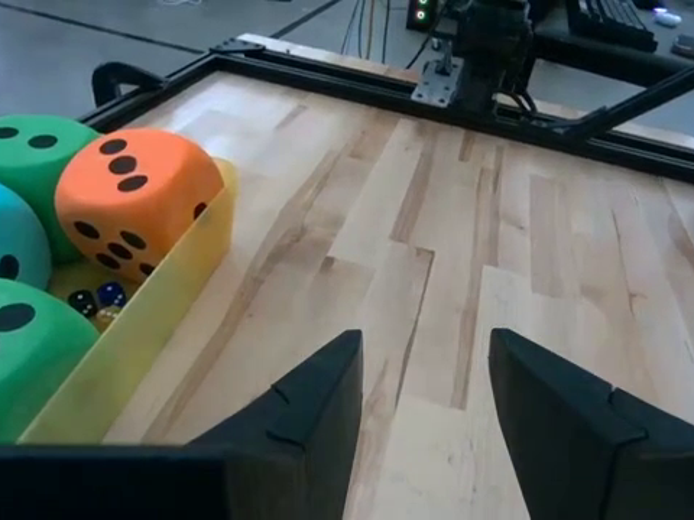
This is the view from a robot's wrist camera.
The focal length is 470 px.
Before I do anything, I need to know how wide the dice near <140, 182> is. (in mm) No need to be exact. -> Approx. 87 millimetres
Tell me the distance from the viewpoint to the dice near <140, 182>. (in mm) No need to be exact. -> Approx. 288 millimetres
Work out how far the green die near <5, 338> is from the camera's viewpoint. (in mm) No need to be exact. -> Approx. 198 millimetres
